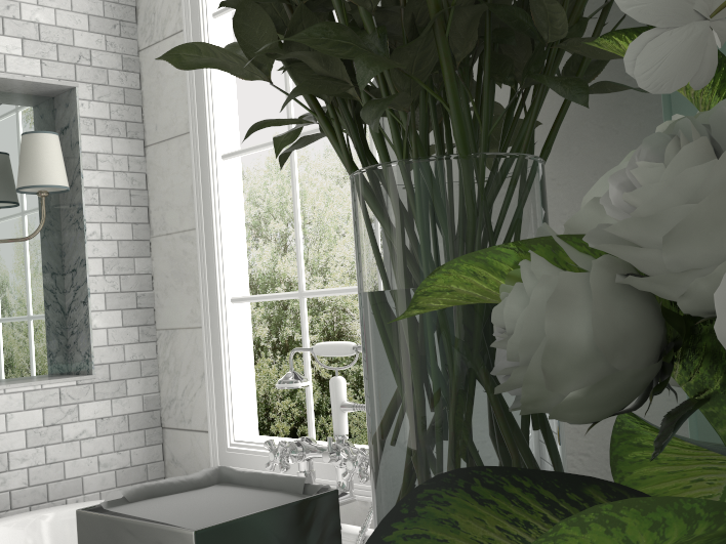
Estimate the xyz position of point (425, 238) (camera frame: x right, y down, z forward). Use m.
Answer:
(0.04, -0.02, 0.55)

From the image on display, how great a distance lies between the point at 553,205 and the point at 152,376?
2.98m

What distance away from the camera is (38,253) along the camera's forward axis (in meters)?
3.48

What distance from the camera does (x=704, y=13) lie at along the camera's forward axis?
325 millimetres

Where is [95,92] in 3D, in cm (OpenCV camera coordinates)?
(-102, -69, 349)

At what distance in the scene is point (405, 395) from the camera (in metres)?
0.55

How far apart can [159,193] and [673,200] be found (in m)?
3.36

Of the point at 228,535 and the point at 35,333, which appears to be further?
the point at 35,333

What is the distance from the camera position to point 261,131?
37.2ft

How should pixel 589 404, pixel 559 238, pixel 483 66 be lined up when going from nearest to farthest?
pixel 589 404
pixel 559 238
pixel 483 66

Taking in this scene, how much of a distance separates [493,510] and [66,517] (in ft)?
9.46

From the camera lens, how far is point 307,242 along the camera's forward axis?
10.8 metres

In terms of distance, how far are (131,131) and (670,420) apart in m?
3.41

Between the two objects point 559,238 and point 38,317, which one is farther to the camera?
point 38,317

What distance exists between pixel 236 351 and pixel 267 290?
26.6 feet

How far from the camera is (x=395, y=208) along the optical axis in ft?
1.83

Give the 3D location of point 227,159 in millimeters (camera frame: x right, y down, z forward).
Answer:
(-490, -407, 3283)

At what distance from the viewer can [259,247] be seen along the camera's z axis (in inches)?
450

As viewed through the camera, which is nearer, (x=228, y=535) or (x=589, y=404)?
(x=589, y=404)

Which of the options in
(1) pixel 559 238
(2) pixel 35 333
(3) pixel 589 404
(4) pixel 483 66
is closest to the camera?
(3) pixel 589 404

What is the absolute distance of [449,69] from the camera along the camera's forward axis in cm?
52

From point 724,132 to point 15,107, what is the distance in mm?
3487

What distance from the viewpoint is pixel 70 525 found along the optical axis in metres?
2.97
